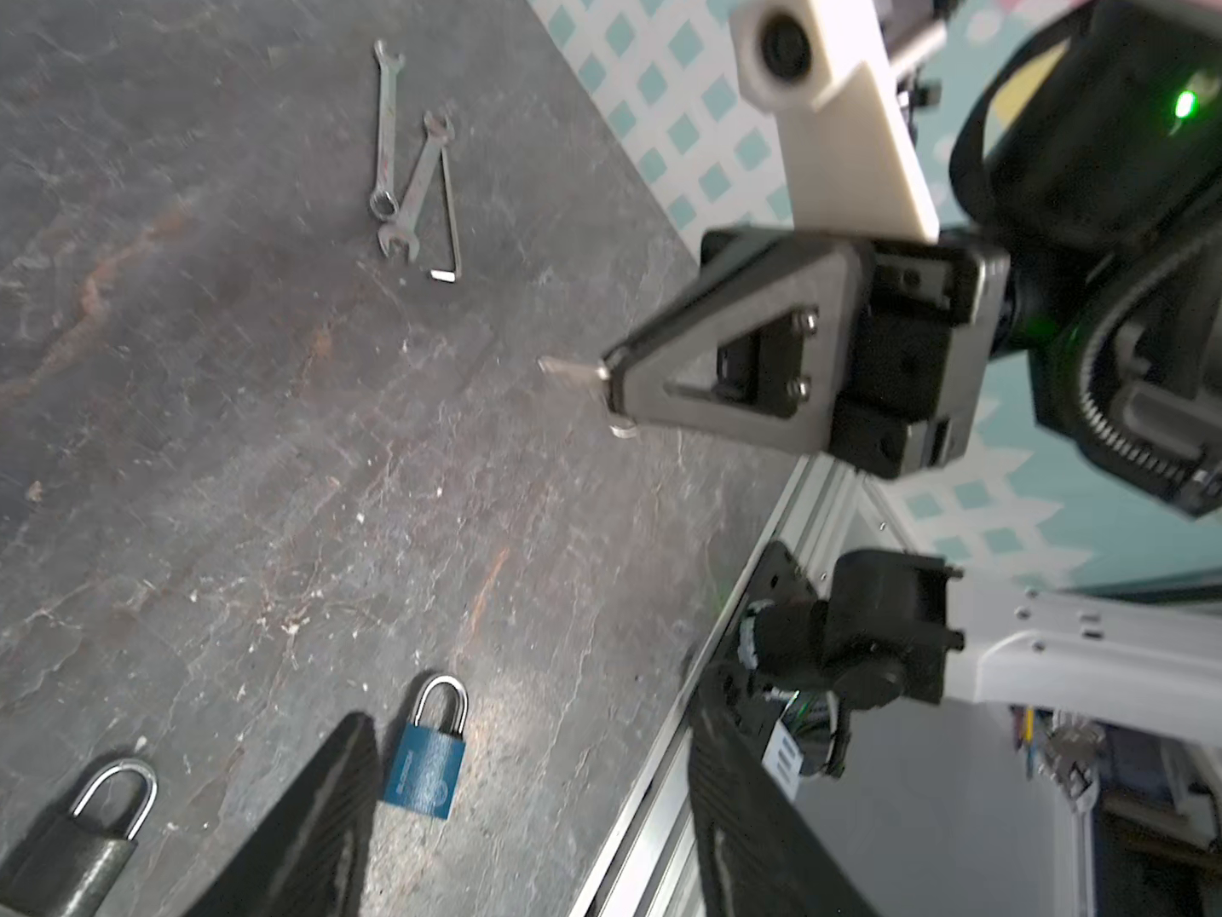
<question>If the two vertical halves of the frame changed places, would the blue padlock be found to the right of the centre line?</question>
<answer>yes</answer>
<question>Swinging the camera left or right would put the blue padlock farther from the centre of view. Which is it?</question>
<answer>right</answer>
